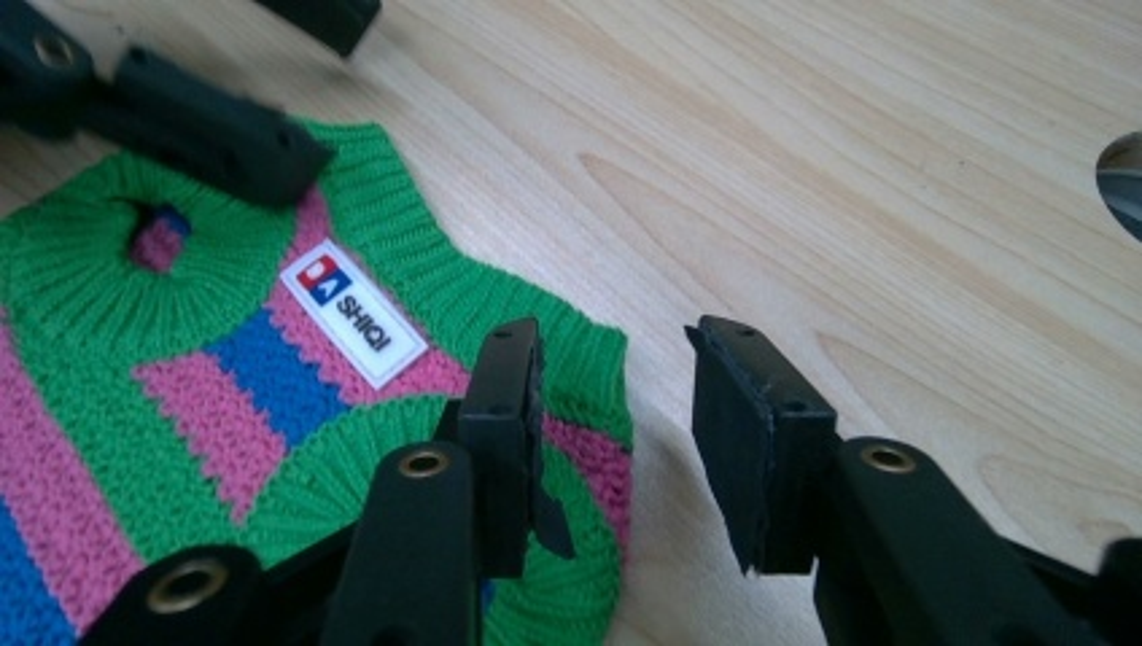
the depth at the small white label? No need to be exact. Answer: Approx. 13 centimeters.
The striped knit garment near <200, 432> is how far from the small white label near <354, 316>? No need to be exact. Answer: Approx. 4 centimeters.
